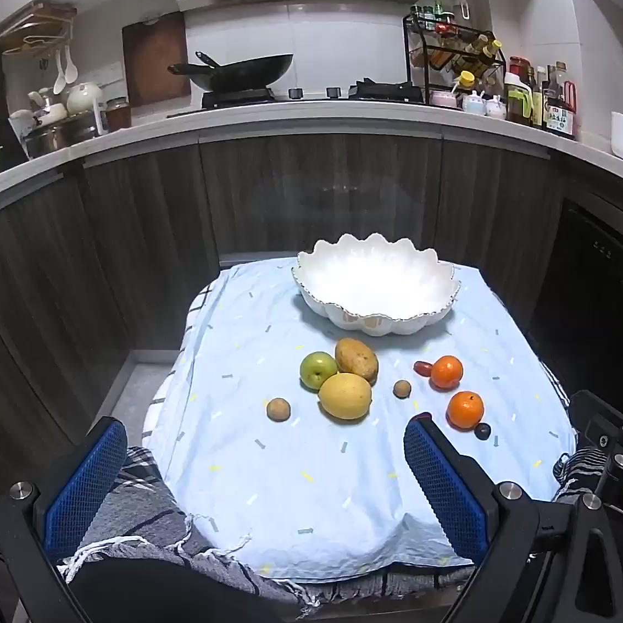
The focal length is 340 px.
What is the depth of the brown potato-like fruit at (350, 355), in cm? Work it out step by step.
Physical size ≈ 6.2 cm
Edge pixels: (335, 349), (378, 368)
Size in pixels = √((378 − 335)² + (368 − 349)²) = 47 px
Depth = focal length × physical size ÷ size in pixels = 340 × 6.2 ÷ 47 = 44.9 cm
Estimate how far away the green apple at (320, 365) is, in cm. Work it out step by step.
Physical size ≈ 4.9 cm
Edge pixels: (301, 382), (331, 356)
Size in pixels = √((331 − 301)² + (382 − 356)²) = 40 px
Depth = focal length × physical size ÷ size in pixels = 340 × 4.9 ÷ 40 = 41.7 cm
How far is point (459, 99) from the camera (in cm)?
78.0
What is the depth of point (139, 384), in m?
1.11
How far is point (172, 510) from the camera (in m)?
0.27
